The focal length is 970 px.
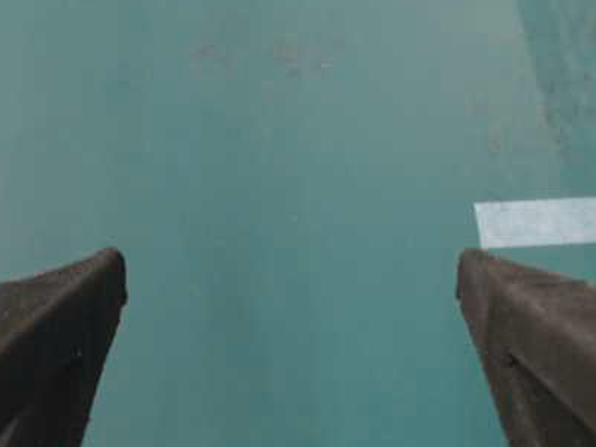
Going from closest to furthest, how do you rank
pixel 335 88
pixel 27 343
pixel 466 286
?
pixel 27 343 → pixel 466 286 → pixel 335 88

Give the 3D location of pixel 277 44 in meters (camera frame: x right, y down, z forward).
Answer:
(-0.008, -0.068, 0.370)

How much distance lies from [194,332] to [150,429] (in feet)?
0.113

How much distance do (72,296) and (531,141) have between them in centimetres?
25.7

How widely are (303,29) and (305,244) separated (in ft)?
0.316

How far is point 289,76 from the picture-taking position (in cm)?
36.2

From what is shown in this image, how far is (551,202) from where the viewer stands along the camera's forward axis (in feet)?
1.113

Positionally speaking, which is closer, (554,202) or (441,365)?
(441,365)

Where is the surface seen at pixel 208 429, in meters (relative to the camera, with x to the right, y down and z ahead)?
(-0.027, 0.062, 0.288)

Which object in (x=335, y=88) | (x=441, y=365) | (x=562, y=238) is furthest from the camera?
(x=335, y=88)

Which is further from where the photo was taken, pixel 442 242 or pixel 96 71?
pixel 96 71

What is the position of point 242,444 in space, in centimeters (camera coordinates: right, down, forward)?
(-1.6, 6.6, 28.7)

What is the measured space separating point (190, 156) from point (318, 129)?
0.156 ft

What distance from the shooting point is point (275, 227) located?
32.7cm

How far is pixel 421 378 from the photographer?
30.1 cm

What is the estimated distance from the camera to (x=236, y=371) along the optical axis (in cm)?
29.9

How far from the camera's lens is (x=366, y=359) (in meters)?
0.304

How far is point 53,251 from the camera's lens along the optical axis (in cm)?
31.7

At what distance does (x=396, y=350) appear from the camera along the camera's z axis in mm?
306

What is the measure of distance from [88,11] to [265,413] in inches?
6.95

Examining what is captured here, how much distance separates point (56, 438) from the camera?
0.125 m

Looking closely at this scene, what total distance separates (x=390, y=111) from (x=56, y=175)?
122 millimetres
